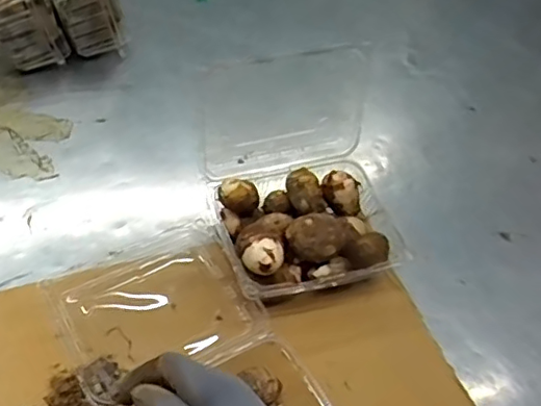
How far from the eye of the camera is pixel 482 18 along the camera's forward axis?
0.910 metres

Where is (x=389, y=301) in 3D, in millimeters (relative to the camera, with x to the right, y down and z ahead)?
(112, 96, 613)

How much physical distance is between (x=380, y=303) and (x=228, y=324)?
15.3cm

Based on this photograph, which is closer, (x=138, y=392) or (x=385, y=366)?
(x=138, y=392)

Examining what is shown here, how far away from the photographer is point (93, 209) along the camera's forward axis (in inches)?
23.94

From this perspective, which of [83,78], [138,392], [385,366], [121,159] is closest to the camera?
[138,392]

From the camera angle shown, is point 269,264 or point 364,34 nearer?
point 269,264

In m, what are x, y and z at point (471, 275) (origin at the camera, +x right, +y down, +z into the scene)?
(0.200, 0.074, 0.655)

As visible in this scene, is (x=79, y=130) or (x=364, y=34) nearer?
(x=79, y=130)

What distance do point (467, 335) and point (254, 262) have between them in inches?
9.09

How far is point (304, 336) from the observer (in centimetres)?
57.2

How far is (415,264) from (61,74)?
0.477m

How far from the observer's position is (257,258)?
0.530 m

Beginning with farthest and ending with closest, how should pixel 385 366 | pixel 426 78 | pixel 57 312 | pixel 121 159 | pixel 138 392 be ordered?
pixel 426 78, pixel 121 159, pixel 385 366, pixel 57 312, pixel 138 392

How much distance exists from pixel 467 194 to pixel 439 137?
8.6 cm

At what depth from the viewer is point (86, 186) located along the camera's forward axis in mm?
625

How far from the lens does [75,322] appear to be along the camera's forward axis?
510 millimetres

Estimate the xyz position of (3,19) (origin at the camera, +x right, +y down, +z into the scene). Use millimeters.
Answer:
(-297, -205, 617)

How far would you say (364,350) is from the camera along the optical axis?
57.9 centimetres

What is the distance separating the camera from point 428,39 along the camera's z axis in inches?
34.54

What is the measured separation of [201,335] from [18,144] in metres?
0.300

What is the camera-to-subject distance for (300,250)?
22.30 inches

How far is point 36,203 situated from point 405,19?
585mm
